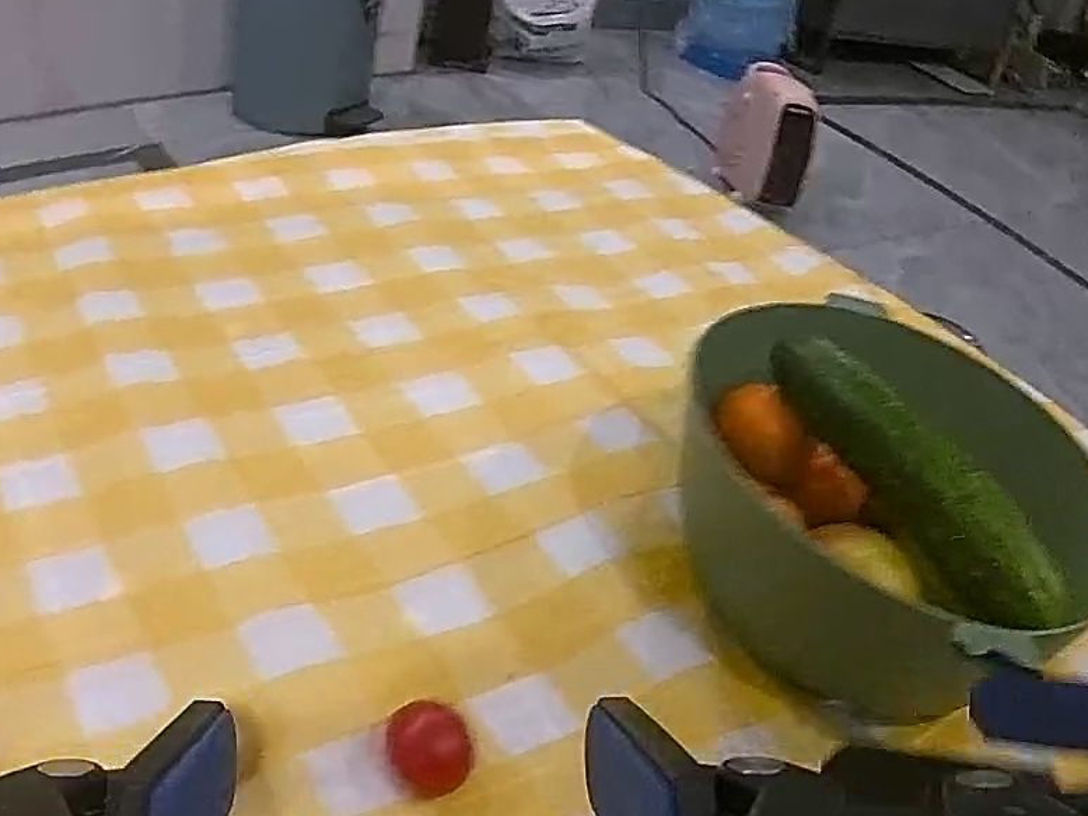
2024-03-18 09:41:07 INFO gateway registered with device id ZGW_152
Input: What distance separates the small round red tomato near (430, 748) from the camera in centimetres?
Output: 31 cm
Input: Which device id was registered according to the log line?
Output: The registered device id was ZGW_152.
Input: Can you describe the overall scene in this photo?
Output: A table covered with a yellow and white checked cloth holds a green container with a cucumber and some round produce inside, and a small round red item sits on the cloth. Dark gripper parts are visible along the bottom edge. Behind the table is a grey floor with a bin and other items standing on it.
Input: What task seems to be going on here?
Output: A gripper seems to be picking up produce from the table and putting it into a container.
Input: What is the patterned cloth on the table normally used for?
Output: Covering and protecting a table
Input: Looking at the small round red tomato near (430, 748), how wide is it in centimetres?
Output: 3 cm
